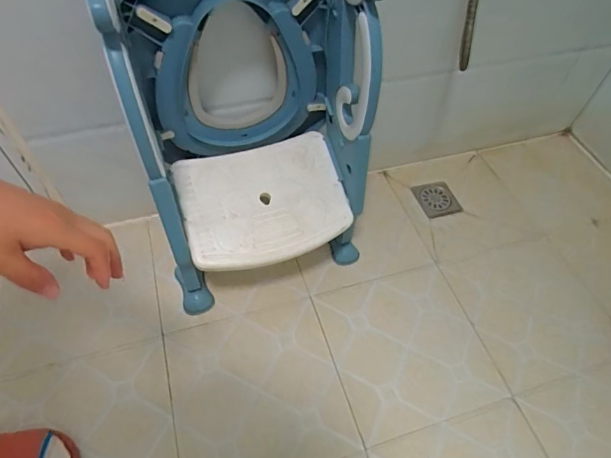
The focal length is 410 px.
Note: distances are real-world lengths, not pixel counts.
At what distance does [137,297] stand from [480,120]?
36.20 inches

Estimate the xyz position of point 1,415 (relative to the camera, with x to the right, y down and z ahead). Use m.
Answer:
(-0.518, 0.317, 0.706)

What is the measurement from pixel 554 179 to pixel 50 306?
1.244 m

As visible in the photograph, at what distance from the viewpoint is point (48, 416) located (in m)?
0.701

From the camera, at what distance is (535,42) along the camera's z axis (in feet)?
3.103

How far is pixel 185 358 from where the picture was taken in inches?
30.81

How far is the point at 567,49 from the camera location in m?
0.989

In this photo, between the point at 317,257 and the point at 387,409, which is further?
the point at 317,257

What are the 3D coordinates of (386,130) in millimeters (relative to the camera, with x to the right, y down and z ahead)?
(199, -241, 1021)

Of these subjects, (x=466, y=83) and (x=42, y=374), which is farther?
(x=466, y=83)

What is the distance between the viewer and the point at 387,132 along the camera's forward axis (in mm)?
1026

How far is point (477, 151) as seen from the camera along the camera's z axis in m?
1.145

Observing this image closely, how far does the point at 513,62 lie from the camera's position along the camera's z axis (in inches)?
38.02

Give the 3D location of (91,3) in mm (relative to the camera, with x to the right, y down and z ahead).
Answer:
(-225, -238, 437)

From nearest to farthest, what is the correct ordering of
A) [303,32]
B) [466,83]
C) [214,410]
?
[303,32] < [214,410] < [466,83]

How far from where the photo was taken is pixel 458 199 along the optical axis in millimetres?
1046

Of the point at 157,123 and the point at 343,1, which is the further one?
the point at 157,123

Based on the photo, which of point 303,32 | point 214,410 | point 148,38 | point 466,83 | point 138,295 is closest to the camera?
point 148,38

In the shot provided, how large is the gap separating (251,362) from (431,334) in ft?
1.165

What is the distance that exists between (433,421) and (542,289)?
39.4 centimetres

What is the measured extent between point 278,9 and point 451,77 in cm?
47.1

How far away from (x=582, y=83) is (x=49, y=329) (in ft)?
4.449

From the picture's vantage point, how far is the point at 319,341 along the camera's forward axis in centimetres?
80.9
